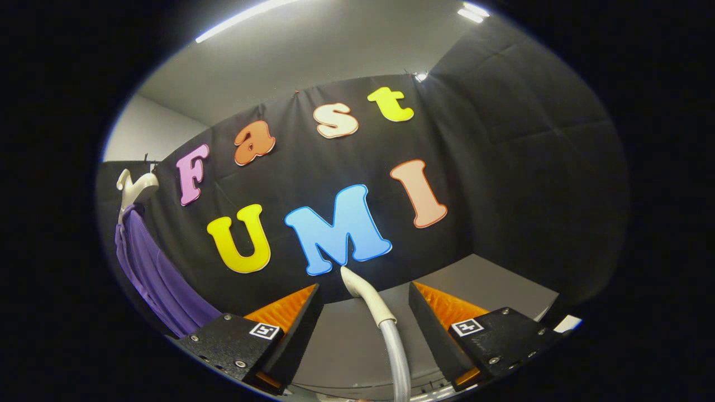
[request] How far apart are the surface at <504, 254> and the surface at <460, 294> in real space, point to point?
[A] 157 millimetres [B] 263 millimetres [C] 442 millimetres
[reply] [C]
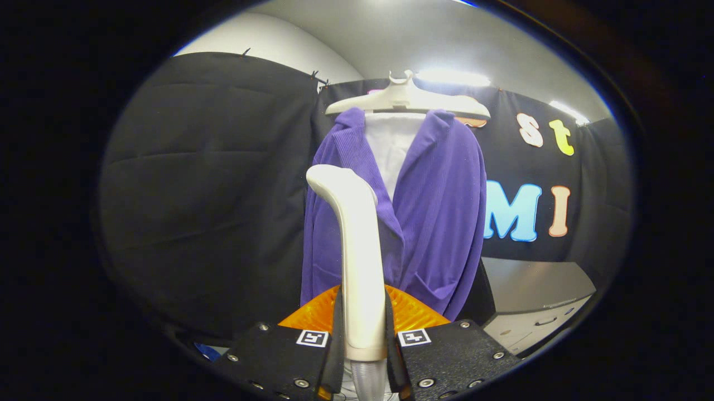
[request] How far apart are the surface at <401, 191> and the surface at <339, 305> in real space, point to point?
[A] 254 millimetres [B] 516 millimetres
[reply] [A]
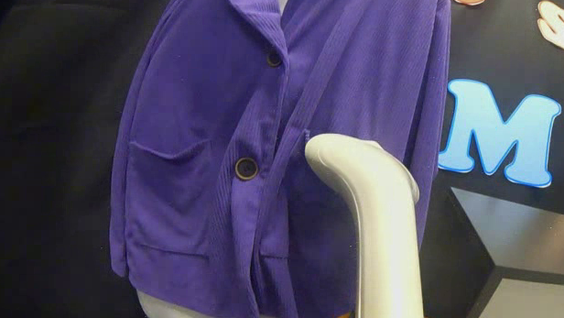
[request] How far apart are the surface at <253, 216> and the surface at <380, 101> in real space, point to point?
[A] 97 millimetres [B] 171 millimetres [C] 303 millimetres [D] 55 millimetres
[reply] [B]
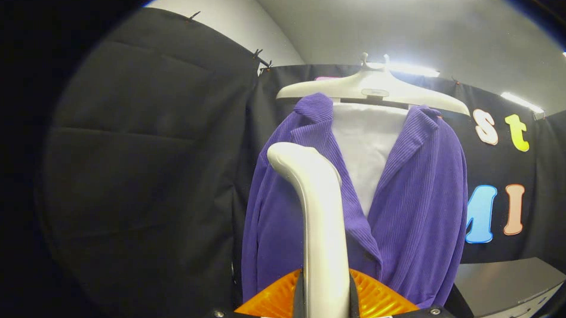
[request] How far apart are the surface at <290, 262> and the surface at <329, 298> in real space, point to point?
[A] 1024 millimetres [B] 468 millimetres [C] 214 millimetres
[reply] [C]
